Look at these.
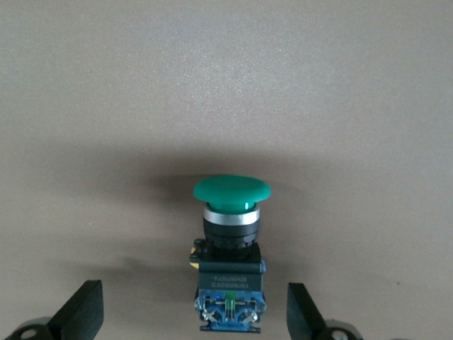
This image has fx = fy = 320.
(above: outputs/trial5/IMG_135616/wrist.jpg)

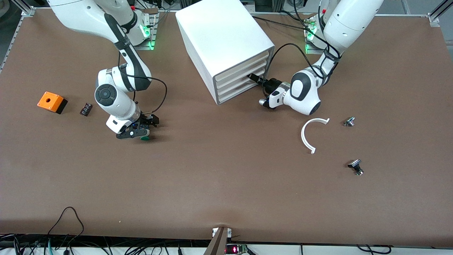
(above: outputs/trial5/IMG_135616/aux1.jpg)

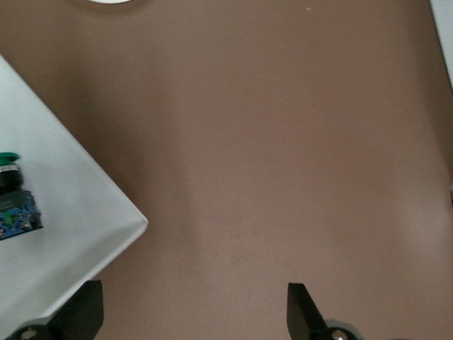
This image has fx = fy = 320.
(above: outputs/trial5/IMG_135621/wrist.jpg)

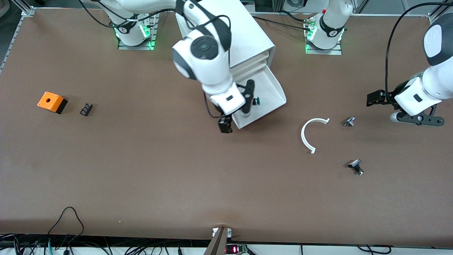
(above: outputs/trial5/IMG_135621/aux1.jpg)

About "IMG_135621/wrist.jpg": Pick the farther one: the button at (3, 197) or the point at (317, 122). the point at (317, 122)
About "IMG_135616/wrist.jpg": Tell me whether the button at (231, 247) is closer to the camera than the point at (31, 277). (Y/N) Y
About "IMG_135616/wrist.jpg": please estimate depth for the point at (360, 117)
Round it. 0.17 metres
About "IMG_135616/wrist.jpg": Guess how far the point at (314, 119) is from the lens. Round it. 0.17 metres
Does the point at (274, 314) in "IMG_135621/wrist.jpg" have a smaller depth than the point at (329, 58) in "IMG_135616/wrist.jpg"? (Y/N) N
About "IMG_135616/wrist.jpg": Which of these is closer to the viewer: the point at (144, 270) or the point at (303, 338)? the point at (303, 338)
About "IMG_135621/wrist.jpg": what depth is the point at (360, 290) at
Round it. 0.42 metres
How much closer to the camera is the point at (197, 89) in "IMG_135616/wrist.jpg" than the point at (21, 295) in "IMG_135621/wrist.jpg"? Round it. 0.15 metres
